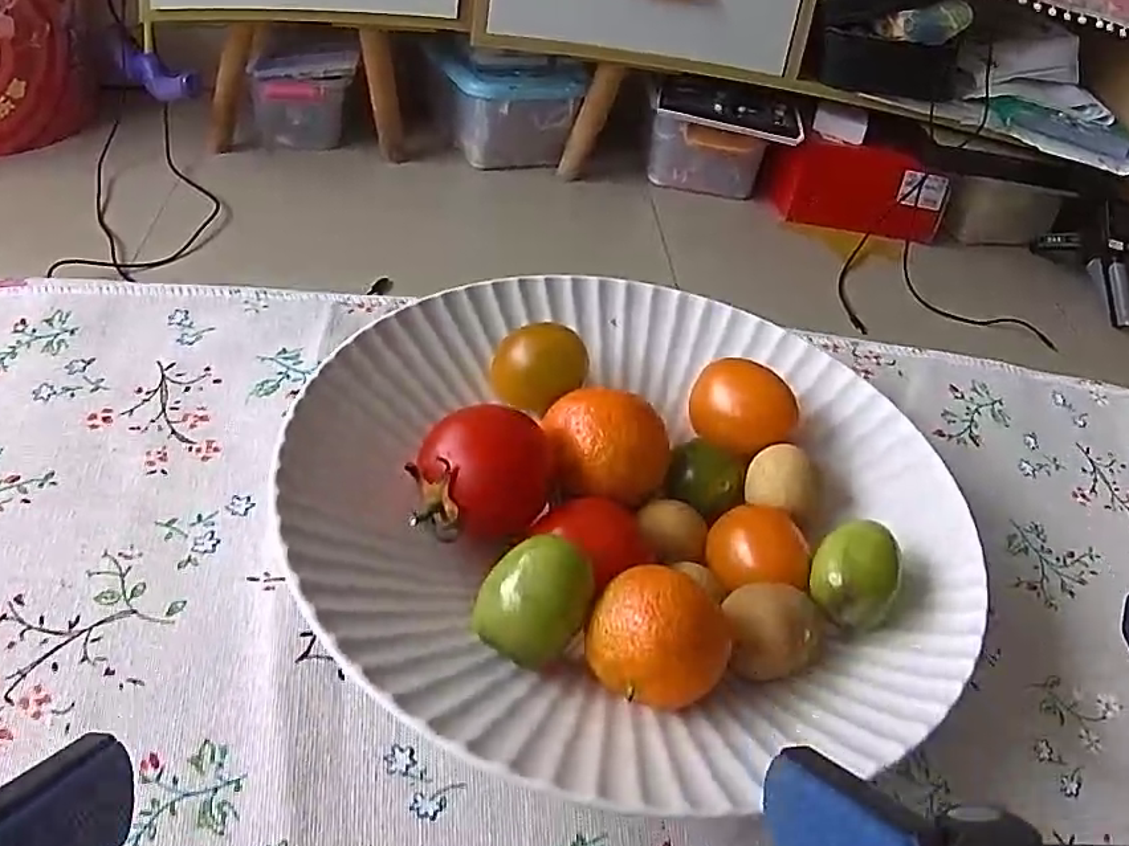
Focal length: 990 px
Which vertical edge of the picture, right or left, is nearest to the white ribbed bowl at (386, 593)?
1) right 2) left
2)

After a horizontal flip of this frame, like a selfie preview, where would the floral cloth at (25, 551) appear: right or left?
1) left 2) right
2)

